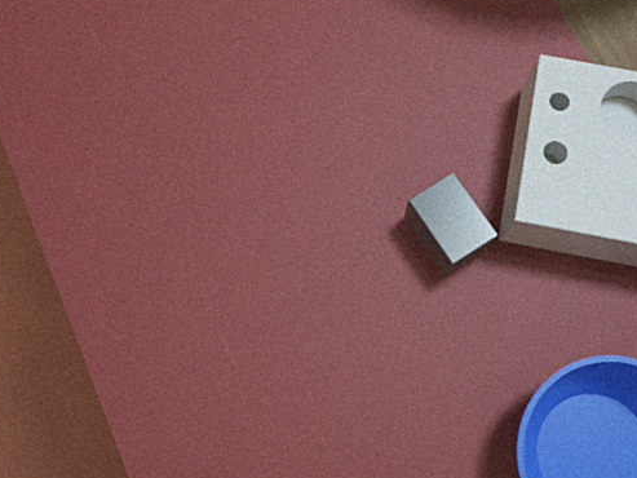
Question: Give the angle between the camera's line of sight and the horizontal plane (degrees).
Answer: 76

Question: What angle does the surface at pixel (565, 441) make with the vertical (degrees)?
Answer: 90

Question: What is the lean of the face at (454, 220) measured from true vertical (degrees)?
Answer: 90

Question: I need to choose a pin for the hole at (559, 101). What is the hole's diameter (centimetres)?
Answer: 1.0

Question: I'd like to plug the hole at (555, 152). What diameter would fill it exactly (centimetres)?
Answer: 1.1

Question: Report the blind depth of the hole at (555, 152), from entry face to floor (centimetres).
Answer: 1.5

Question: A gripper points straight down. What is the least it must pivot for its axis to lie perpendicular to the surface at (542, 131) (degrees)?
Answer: 0

